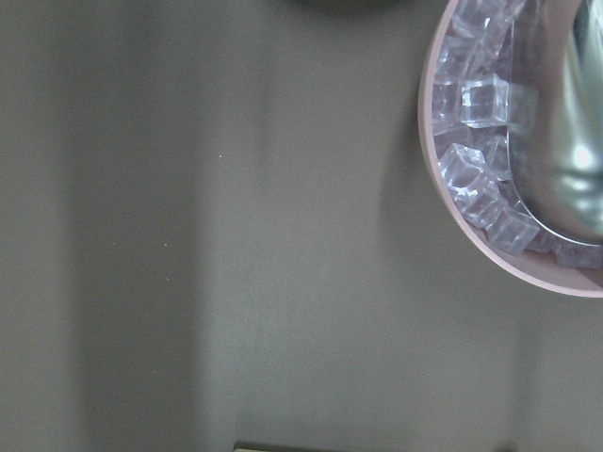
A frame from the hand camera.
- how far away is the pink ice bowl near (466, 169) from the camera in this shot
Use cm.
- 23.5 cm.
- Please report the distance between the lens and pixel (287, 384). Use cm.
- 33.6 cm.
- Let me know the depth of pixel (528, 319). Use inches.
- 13.0 in.
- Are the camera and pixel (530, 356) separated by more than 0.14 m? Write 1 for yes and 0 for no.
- 1
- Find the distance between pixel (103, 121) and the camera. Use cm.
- 29.3 cm.
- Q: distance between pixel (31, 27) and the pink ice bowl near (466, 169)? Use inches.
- 11.2 in.
